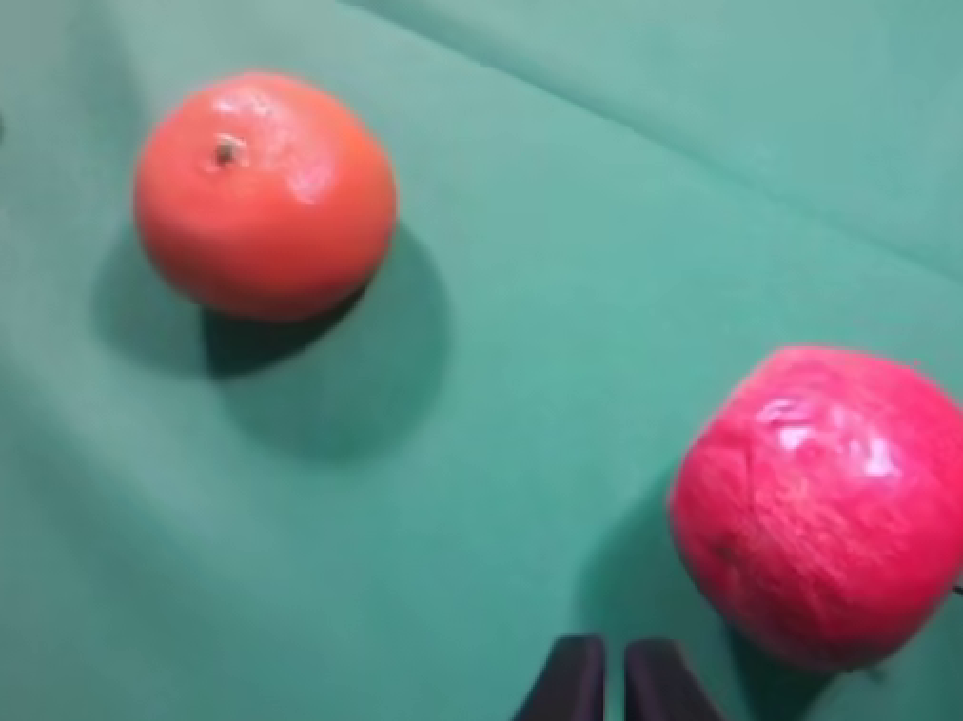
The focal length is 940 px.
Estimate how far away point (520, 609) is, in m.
0.282
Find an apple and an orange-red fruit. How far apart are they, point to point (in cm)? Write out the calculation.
Apple: at (836, 503), depth ≈ 20.6 cm
Orange-red fruit: at (263, 191), depth ≈ 26.9 cm
Difference in the image plane ≈ 17.1 cm
Depth difference = 26.9 − 20.6 = 6.3 cm
Distance = √(difference in the image plane² + depth difference²) = √(17.1² + 6.3²) = 18.2 cm
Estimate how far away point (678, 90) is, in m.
0.331
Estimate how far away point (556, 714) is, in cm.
9.5
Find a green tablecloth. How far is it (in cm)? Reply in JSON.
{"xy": [573, 250], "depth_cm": 31.6}
